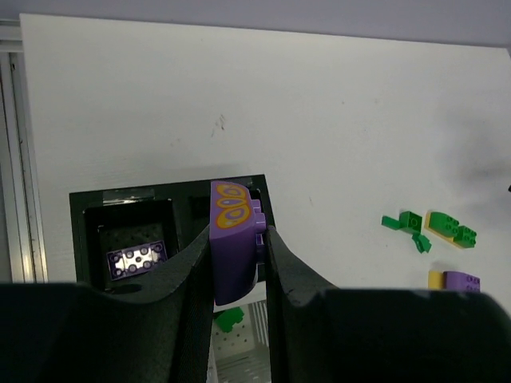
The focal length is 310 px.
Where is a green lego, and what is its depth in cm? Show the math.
Pixel: (229, 319)
Endpoints: (217, 324), (244, 315)
Size in the image = √((244 − 217)² + (324 − 315)²) = 28 px
Physical size ≈ 3.4 cm
Depth = focal length × physical size / size in the image = 310 × 3.4 / 28 = 37.6 cm
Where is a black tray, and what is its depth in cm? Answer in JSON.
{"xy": [80, 199], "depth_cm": 27.1}
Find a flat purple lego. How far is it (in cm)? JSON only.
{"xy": [136, 259], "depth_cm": 35.1}
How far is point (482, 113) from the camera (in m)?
0.728
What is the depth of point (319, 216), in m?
0.505
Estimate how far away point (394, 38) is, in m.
0.673
